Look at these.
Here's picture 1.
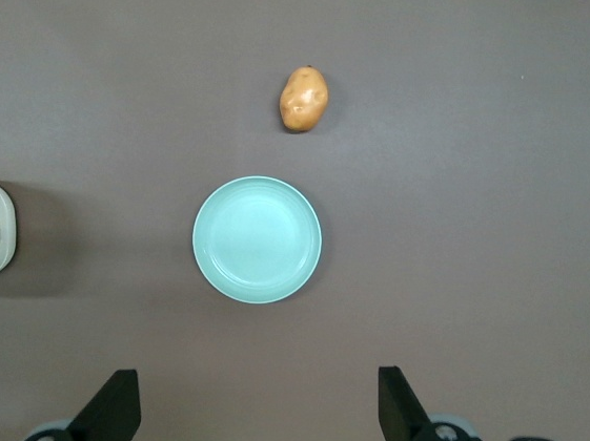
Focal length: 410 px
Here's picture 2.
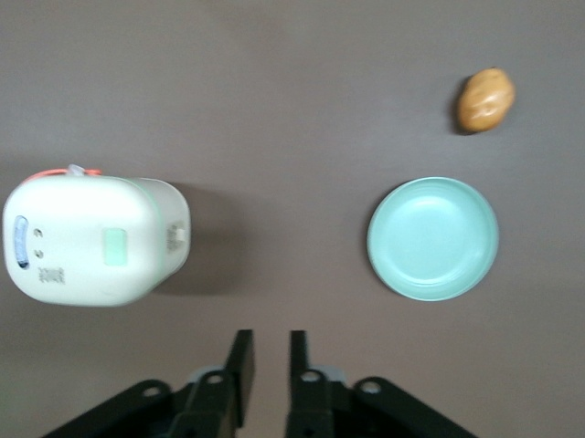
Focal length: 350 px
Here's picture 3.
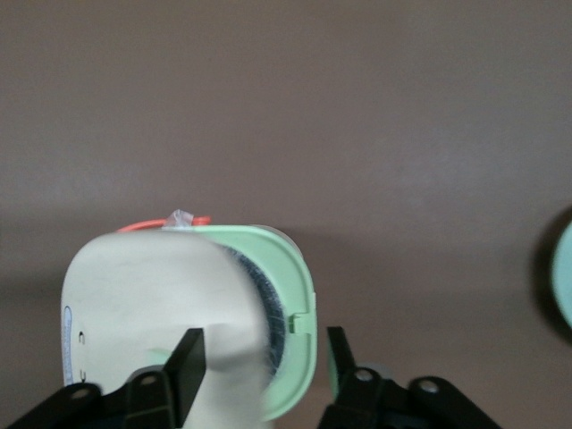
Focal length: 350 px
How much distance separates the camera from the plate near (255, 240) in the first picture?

63.7 centimeters or so.

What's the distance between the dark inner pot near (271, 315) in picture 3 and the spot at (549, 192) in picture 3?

That's roughly 39.1 centimeters.

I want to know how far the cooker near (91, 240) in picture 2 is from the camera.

Around 40.7 centimeters.

